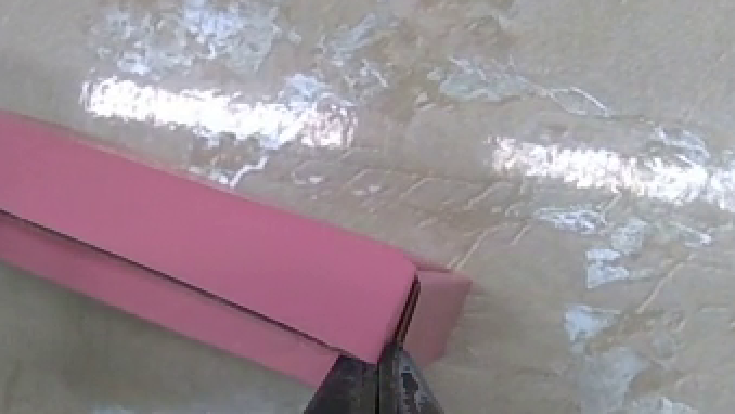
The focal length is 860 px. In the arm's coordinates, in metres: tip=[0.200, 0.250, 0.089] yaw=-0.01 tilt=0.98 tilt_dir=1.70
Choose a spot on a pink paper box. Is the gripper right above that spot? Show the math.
Pink paper box: pixel (278, 287)
Where the gripper would land: (444, 360)
Error right in the picture ≈ -0.015 m
Error up in the picture ≈ 0.015 m
Picture right, in the arm's axes = (cos(yaw), sin(yaw)) = (cos(-0.01), sin(-0.01)) = (1.000, -0.010)
Picture up, in the arm's axes = (-sin(yaw), cos(yaw)) = (0.010, 1.000)
Move = error right × picture right + error up × picture up = -0.015 × (1.000, -0.010) + 0.015 × (0.010, 1.000) = (-0.015, 0.015) m
Target = tip + move = (0.200, 0.250) + (-0.015, 0.015) = (0.185, 0.265) m
Distance to move = √((-0.015)² + 0.015²) = 0.021 m
Lined up (within 0.02 m)? 0.021 ≥ 0.02, so no
